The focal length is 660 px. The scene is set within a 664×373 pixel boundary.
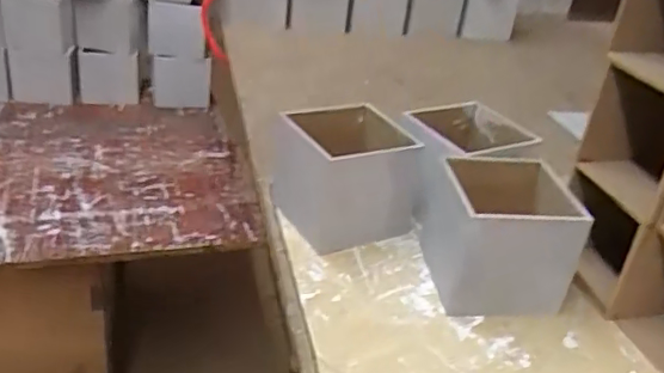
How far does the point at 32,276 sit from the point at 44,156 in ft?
0.831

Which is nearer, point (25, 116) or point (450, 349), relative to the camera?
point (450, 349)

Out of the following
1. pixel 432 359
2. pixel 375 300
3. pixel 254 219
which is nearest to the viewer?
pixel 432 359

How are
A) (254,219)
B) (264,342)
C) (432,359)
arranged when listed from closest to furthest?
(432,359) < (254,219) < (264,342)

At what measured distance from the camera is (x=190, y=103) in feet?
4.725

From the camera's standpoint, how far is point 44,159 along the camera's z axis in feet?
3.786

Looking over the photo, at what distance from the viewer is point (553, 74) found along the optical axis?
1.524 m

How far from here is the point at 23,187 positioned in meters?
1.069

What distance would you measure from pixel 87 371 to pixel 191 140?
466 millimetres

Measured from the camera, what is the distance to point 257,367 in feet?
4.056

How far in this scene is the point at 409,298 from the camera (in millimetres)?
624

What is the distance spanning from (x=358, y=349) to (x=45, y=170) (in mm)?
788

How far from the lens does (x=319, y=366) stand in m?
0.541

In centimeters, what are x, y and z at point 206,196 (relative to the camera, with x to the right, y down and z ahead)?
(-21.3, 1.7, 112.3)

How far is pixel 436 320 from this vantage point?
1.977 ft

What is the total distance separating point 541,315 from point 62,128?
1003 millimetres

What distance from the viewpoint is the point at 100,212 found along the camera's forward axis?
104.3 cm

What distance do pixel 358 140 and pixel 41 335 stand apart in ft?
2.290

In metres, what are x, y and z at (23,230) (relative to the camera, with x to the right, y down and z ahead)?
(-0.453, 0.064, 0.973)

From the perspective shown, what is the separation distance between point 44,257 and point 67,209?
11.4 centimetres

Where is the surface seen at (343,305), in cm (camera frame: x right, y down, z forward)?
(1.0, 11.0, 61.3)

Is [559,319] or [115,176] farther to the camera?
[115,176]

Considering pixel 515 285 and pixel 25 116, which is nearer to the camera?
pixel 515 285
